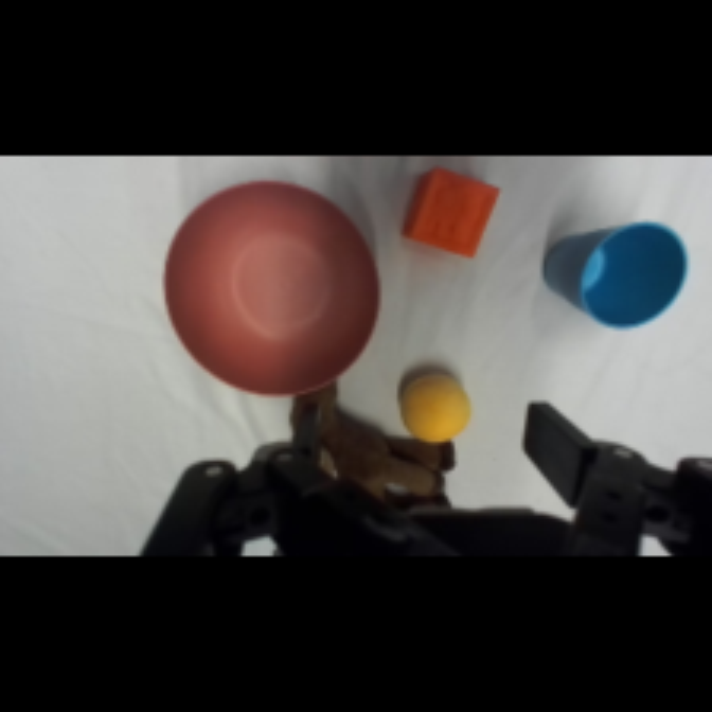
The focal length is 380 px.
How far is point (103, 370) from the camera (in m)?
0.399
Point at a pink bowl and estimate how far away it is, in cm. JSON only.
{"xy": [271, 287], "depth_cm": 37.2}
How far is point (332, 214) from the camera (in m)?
0.312
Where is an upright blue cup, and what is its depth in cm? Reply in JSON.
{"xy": [618, 274], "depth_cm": 34.5}
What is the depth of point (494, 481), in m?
0.444
